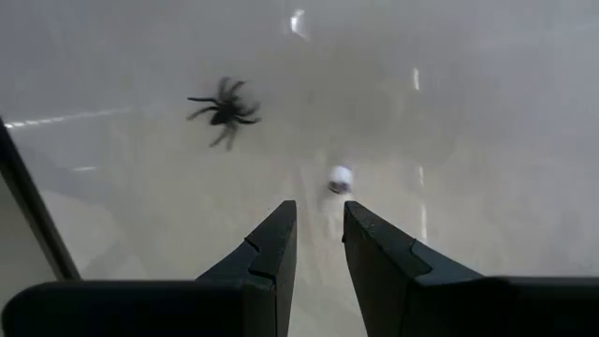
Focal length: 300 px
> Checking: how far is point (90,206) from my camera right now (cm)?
16.8 centimeters
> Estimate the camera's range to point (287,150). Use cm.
14.5 centimeters
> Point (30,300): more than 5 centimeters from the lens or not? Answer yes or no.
no
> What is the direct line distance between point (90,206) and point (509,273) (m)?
0.227 meters
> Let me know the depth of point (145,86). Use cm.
14.2 centimeters
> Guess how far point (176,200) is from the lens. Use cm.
16.1 centimeters
